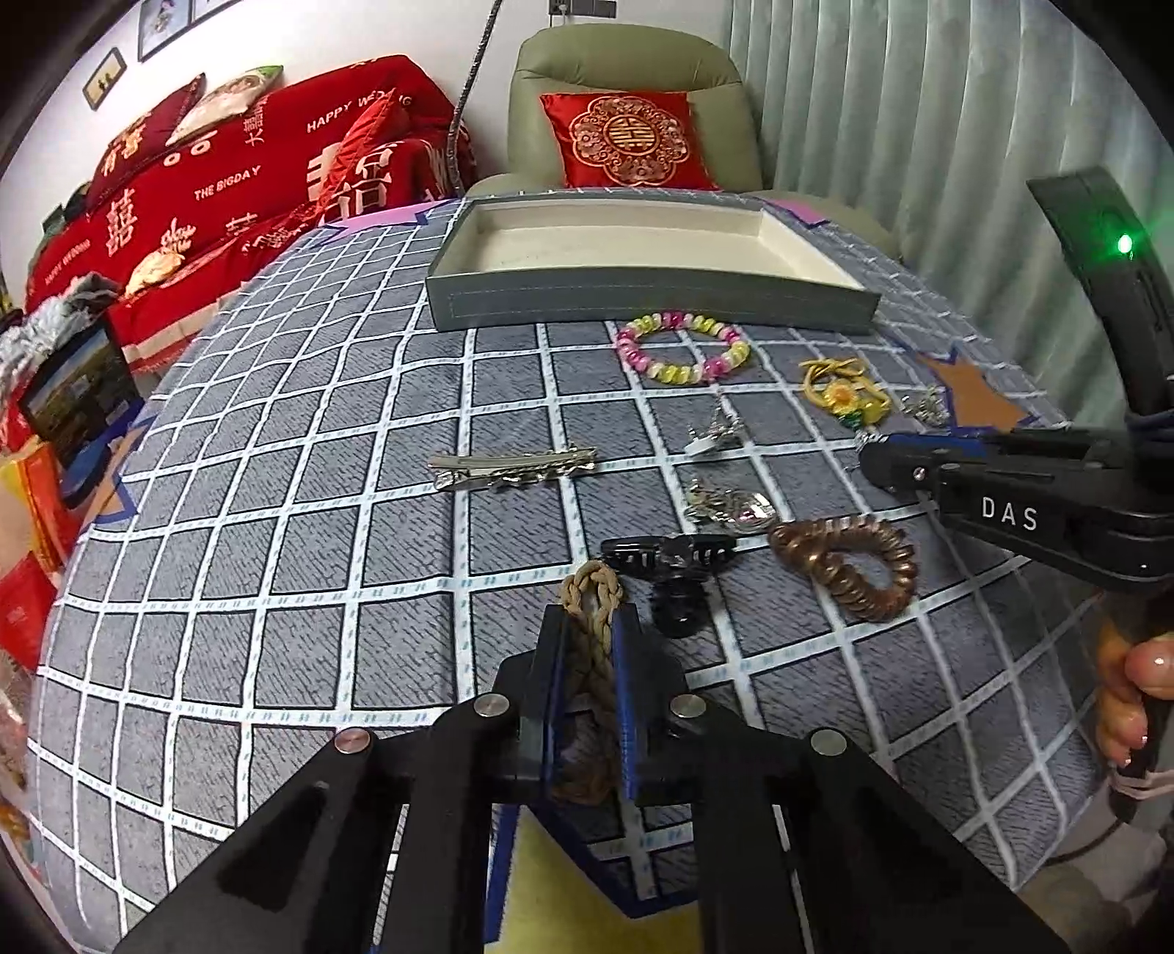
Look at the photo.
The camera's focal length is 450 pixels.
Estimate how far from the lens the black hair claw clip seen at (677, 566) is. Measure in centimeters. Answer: approx. 12.8 cm
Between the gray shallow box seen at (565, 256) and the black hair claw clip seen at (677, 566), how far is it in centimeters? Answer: approx. 28.2 cm
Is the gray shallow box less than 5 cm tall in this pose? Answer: yes
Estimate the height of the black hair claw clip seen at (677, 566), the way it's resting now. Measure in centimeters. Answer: approx. 1.6 cm
